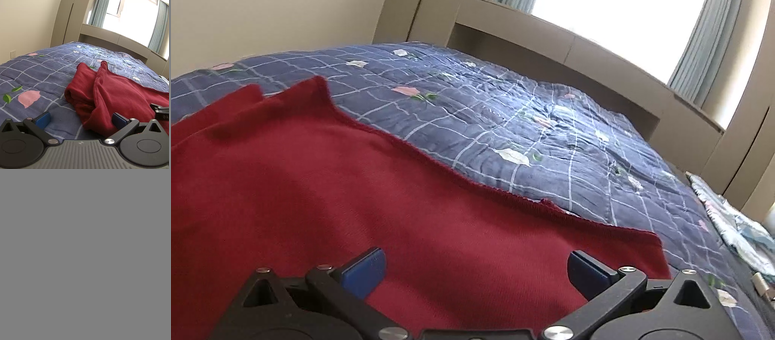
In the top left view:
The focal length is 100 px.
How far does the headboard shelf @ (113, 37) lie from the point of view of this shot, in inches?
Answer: 59.7 in or so.
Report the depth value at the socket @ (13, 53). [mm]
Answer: 910 mm, roughly.
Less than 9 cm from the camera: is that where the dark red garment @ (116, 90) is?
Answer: No
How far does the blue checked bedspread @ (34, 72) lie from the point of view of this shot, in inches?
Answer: It's 9.3 in away.
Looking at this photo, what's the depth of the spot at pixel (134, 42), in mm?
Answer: I'd say 1465 mm.
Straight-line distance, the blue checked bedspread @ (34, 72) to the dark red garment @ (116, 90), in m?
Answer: I'd say 0.215 m.
